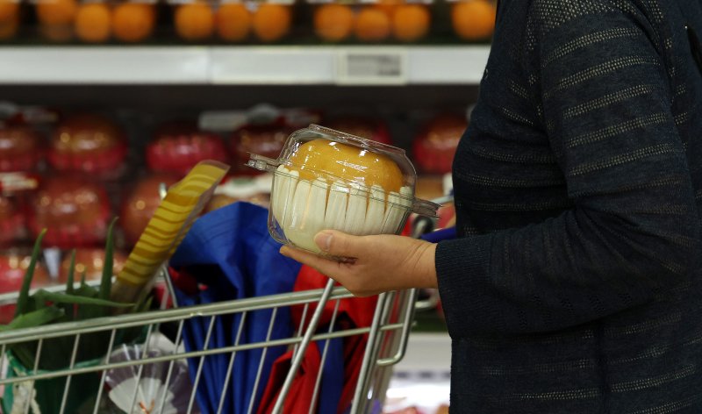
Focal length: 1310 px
Report the depth value at the sweater cuff. A rough figure will do.

Approximately 1.08 m.

Measure the clear plastic container for me, longest side. A rough figure will do.

Approximately 0.17 m.

What's the z-distance of the clear plastic container from the camera? A rough figure will do.

Approximately 1.11 m.

